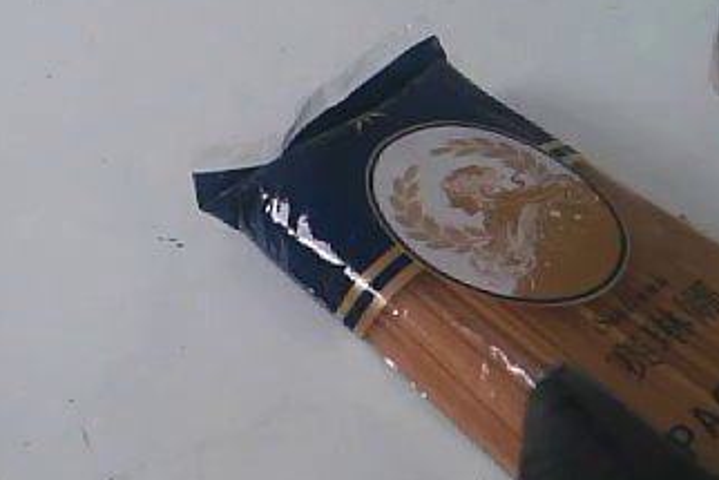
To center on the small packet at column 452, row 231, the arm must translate right.
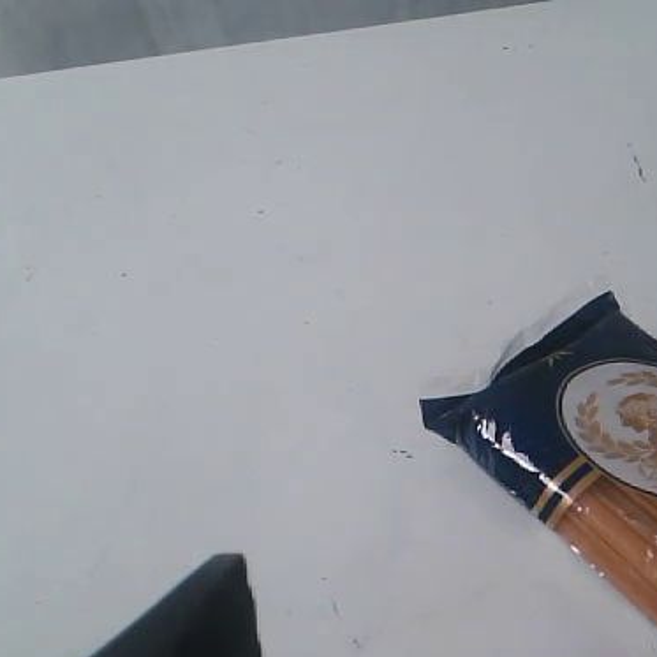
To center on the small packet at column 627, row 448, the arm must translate right.
